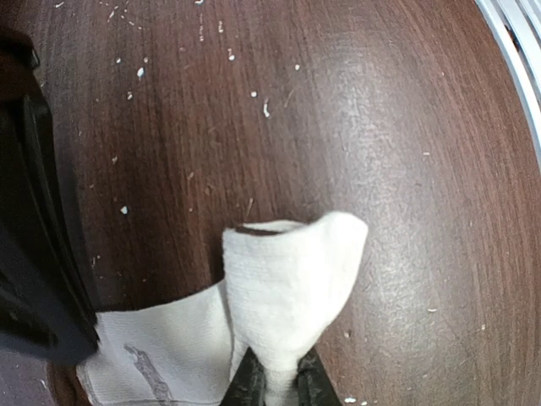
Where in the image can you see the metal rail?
[516,58]

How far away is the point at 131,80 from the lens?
0.106 metres

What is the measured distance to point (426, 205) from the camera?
104 mm

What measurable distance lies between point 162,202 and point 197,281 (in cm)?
3.3

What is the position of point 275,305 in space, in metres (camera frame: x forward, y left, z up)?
(0.075, 0.001, -0.026)

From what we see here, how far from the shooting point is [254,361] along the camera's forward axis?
7.8cm

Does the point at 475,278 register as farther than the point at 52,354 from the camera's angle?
Yes

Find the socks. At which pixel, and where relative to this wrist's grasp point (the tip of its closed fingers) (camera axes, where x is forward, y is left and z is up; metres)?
[287, 283], offset (-0.020, -0.001, 0.034)

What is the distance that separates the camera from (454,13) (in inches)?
4.23

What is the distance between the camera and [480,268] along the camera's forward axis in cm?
10.2

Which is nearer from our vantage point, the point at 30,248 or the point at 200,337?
the point at 30,248

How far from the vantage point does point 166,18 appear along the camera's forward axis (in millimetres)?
107

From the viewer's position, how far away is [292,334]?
2.95 inches

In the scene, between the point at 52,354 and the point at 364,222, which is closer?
the point at 52,354

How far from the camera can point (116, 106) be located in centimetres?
10.5

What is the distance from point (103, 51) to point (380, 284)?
6.48 inches

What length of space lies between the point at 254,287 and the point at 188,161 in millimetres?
56

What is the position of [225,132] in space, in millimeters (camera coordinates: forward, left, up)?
(105, 20, 30)
